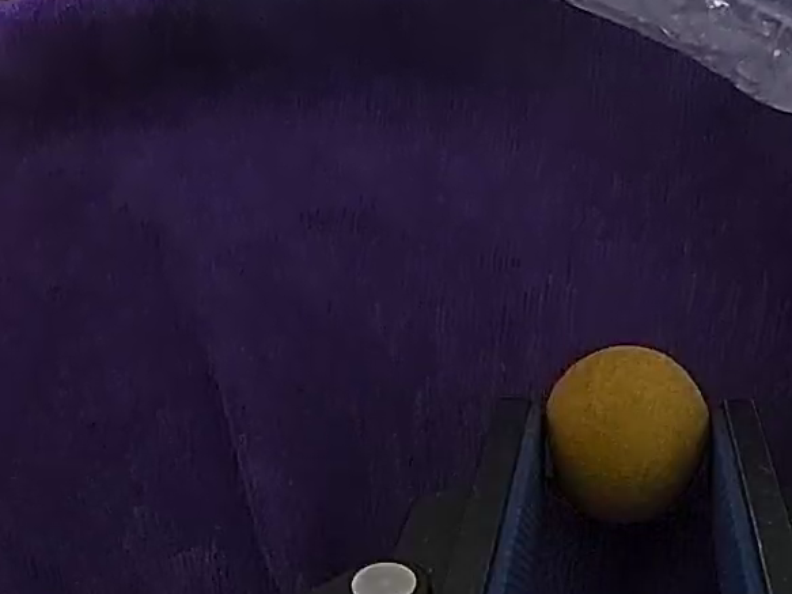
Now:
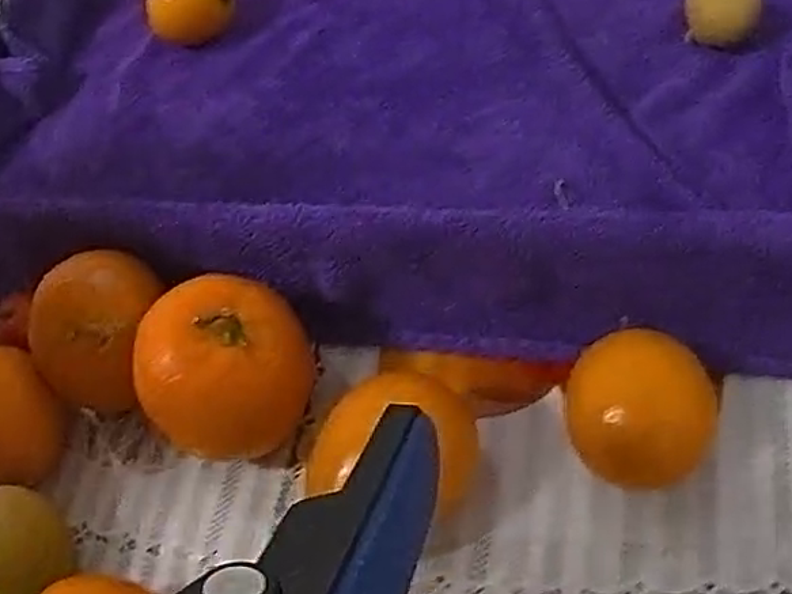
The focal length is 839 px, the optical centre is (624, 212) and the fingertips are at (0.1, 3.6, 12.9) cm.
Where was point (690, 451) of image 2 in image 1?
out of view
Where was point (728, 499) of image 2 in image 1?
out of view
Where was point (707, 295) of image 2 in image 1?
out of view
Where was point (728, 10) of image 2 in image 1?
[639, 449]
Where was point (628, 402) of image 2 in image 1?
out of view
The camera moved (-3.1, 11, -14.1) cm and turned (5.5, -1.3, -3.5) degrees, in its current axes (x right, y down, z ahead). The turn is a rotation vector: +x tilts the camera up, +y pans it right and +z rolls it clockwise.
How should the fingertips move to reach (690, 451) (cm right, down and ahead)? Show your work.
Same point in image 1: out of view, so can't triangulate
Depth: about 16.3 cm
Right of the camera: about 1.3 cm
Down from the camera: about 4.8 cm
Offset = (right, down, depth) - fingertips = (1.3, 4.8, 16.3) - (0.1, 3.6, 12.9) = (1.2, 1.2, 3.4) cm
Would closing now pinch that exact spot? no
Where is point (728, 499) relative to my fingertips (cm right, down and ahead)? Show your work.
Same point in image 1: out of view, so can't triangulate
Depth: about 17.1 cm
Right of the camera: about 2.2 cm
Down from the camera: about 6.1 cm
Offset = (right, down, depth) - fingertips = (2.2, 6.1, 17.1) - (0.1, 3.6, 12.9) = (2.1, 2.5, 4.2) cm
Would closing now pinch that exact spot? no
